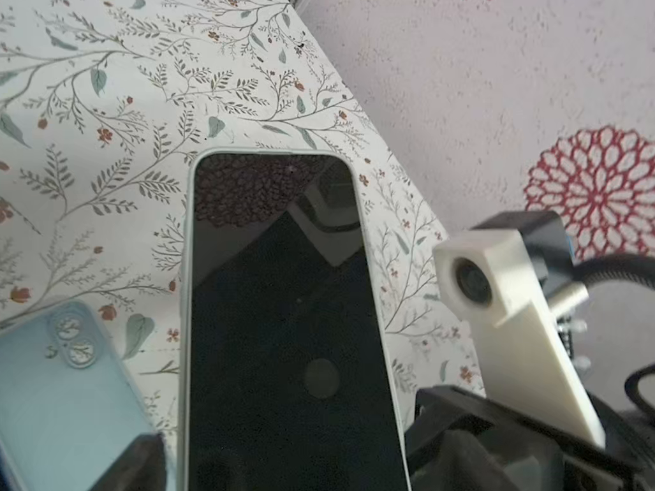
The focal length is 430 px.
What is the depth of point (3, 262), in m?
0.280
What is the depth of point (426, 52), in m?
0.646
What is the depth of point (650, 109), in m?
0.498
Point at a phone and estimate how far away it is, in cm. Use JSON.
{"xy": [291, 375], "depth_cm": 14.6}
